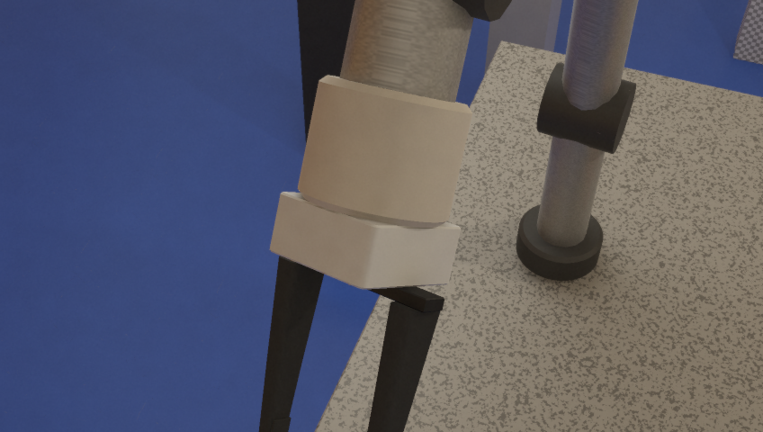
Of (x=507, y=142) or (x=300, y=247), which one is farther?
(x=507, y=142)

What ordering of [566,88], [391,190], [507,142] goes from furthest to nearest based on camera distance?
[507,142] > [566,88] > [391,190]

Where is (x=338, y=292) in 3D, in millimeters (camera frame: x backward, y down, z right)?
(-2012, 160, -89)

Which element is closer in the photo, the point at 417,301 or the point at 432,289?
the point at 417,301

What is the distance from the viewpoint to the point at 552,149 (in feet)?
2.98

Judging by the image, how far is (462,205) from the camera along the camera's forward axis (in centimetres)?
105.8

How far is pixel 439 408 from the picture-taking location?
34.48 inches

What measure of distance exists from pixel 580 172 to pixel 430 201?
0.53m

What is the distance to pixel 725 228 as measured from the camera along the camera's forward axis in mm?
1038

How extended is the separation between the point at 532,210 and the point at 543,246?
0.05 m

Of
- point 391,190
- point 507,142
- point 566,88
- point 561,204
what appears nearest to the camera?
point 391,190

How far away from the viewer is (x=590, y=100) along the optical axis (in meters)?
0.83

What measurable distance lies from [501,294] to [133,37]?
1935 mm

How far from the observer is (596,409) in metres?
0.88

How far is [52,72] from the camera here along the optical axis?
8.291 ft

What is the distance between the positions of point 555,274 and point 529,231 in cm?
5.0

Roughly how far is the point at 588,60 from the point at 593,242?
9.30 inches

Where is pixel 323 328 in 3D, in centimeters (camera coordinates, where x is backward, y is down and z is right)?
(-194.7, 22.5, -11.7)

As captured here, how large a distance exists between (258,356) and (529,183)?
3.150 feet

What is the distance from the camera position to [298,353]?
17.60 inches

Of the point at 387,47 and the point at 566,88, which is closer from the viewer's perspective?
the point at 387,47

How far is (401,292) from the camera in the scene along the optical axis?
39.7 cm

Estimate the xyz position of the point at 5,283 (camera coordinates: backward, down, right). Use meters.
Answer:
(-2.021, 0.142, -0.785)
